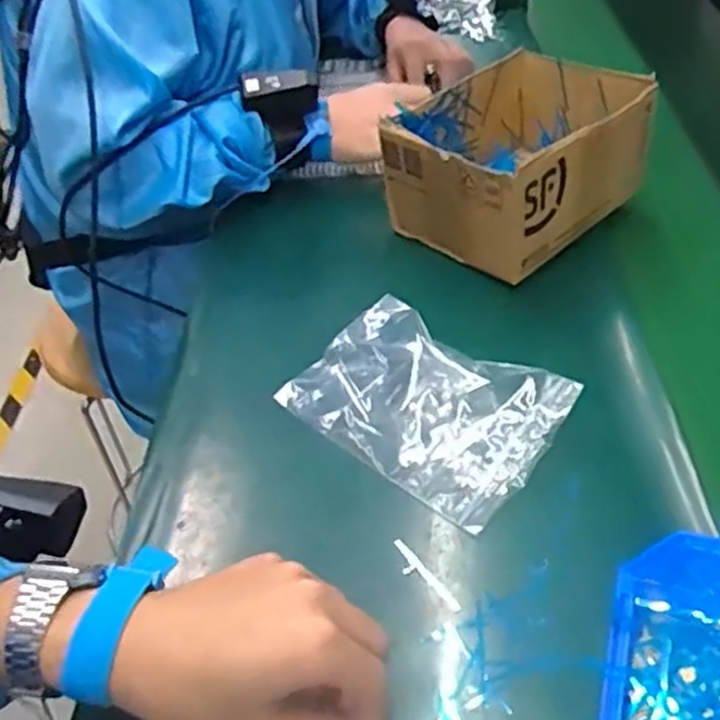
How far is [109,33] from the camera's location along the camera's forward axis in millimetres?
651

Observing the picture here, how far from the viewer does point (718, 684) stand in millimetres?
340

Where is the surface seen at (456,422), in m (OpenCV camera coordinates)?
(0.063, 0.041, 0.485)

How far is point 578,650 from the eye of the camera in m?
0.385

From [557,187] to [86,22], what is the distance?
391 mm

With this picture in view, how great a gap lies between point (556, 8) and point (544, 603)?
3.100 feet

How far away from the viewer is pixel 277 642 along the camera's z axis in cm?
32.0

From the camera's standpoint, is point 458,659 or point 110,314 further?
point 110,314

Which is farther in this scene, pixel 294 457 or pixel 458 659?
pixel 294 457

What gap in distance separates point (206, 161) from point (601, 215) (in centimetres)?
35.7

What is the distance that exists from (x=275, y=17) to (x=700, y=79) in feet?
2.566

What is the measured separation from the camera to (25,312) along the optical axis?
2.120m

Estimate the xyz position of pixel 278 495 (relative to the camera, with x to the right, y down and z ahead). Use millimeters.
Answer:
(-53, 90, 504)

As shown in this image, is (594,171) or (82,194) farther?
(82,194)

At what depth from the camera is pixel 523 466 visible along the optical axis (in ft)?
1.527

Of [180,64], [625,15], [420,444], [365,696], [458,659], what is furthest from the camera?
[625,15]

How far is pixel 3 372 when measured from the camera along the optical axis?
2.010 metres

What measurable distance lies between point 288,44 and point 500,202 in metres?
0.378

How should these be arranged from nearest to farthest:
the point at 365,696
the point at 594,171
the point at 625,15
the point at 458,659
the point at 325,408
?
the point at 365,696, the point at 458,659, the point at 325,408, the point at 594,171, the point at 625,15

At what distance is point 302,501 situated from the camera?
0.496 meters

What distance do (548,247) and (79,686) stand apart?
18.45 inches

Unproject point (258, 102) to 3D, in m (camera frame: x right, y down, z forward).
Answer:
(-0.091, -0.234, 0.721)

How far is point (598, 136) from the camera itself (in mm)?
611
